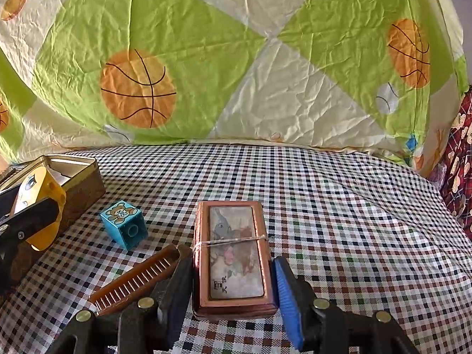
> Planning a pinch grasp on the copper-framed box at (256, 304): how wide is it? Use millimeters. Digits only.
40
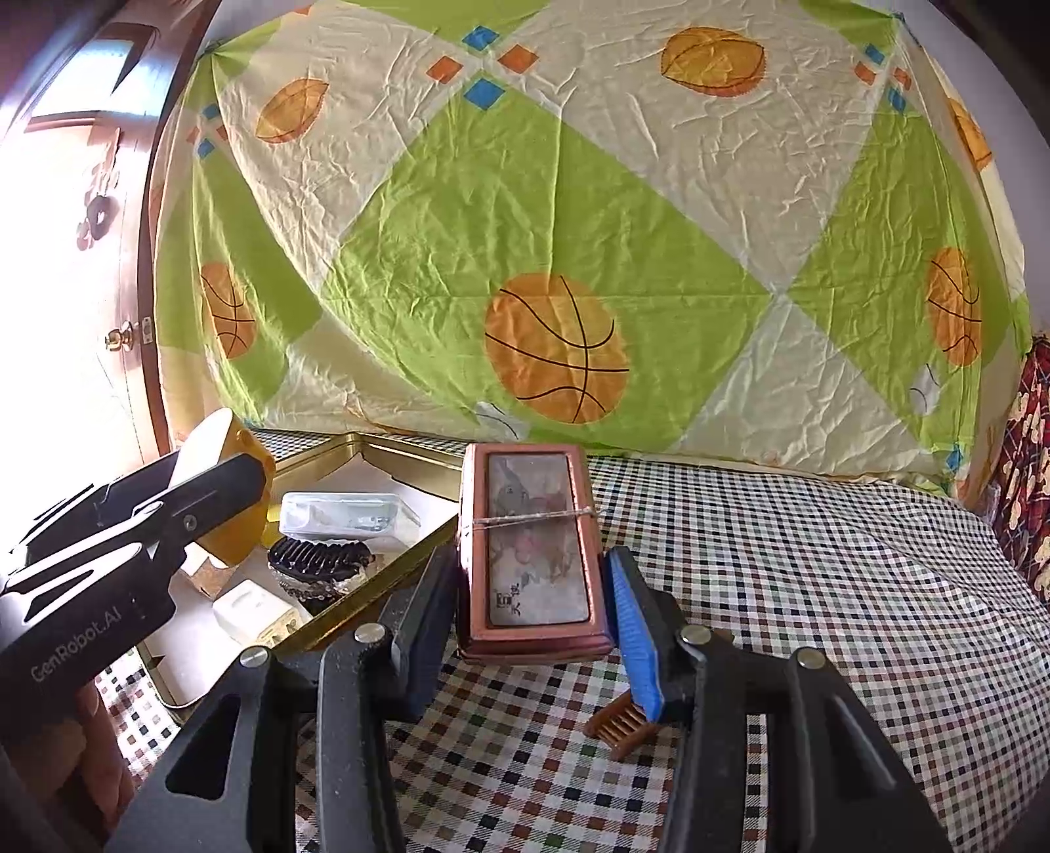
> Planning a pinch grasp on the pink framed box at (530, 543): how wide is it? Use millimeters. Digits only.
40
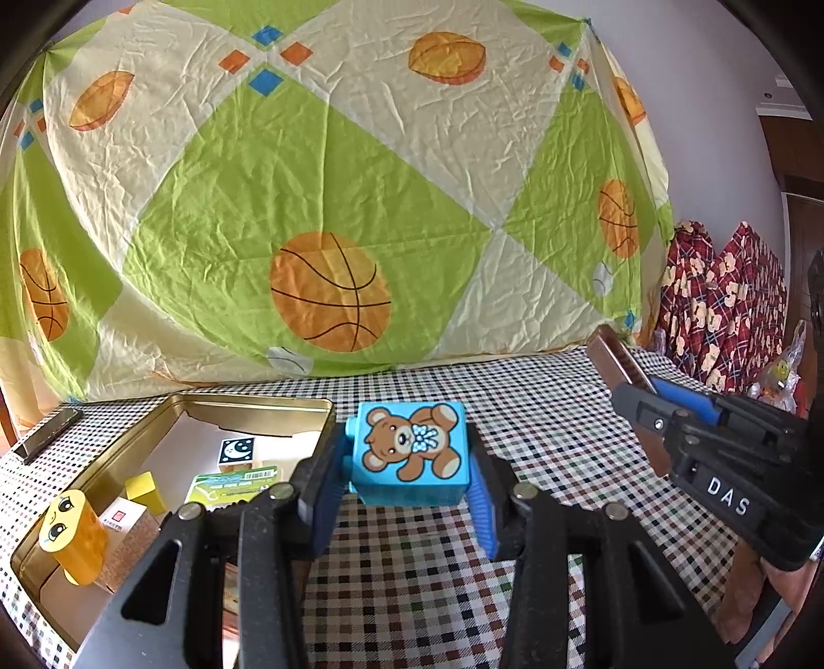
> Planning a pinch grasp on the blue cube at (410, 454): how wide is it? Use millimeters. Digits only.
38
